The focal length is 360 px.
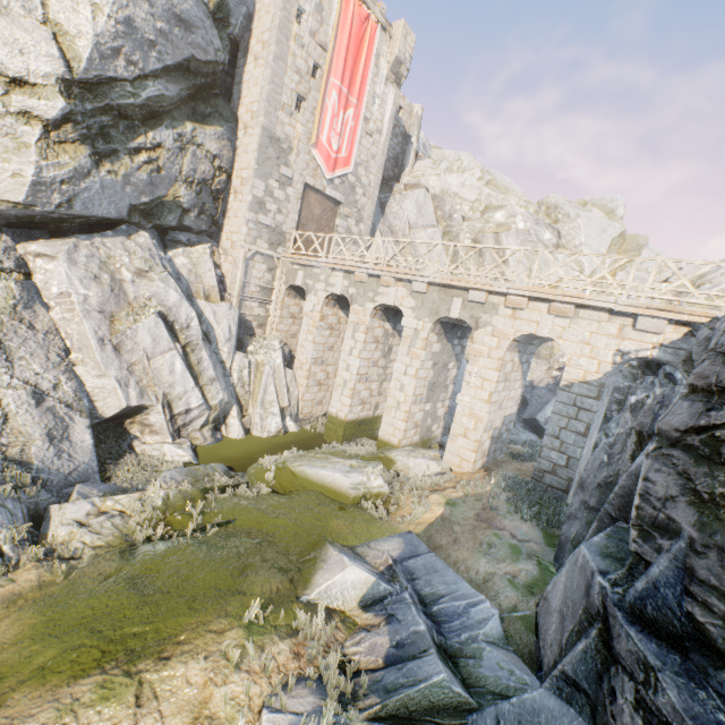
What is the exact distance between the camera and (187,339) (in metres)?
14.4

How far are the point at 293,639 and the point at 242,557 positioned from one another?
2.13 meters

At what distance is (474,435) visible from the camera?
42.3 feet

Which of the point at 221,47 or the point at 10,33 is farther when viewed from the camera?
the point at 221,47

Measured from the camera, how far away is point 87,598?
6.29 metres

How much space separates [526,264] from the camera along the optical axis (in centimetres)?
2825

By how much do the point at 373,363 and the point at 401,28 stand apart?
777 inches

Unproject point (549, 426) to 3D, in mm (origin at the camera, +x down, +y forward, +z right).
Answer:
(2010, 11383, 5887)

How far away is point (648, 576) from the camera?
406 centimetres

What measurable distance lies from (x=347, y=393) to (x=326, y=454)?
4416 mm

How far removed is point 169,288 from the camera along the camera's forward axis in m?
14.1

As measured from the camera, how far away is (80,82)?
11250 mm

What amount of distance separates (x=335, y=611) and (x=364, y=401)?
1101cm

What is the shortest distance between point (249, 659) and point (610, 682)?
15.3ft

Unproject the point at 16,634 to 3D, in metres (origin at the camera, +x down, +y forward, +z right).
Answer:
(4.36, 5.80, -5.53)

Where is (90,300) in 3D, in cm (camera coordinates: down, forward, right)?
(-207, 1216, -914)

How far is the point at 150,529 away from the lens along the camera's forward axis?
8336 millimetres

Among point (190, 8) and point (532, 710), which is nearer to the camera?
point (532, 710)

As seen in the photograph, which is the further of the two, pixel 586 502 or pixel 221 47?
pixel 221 47

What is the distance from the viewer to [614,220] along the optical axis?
31141 millimetres

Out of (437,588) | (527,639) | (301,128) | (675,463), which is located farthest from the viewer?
(301,128)

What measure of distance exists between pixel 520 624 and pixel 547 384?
20.3m

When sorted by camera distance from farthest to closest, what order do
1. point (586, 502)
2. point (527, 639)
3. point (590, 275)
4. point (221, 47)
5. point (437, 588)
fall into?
1. point (590, 275)
2. point (221, 47)
3. point (586, 502)
4. point (437, 588)
5. point (527, 639)
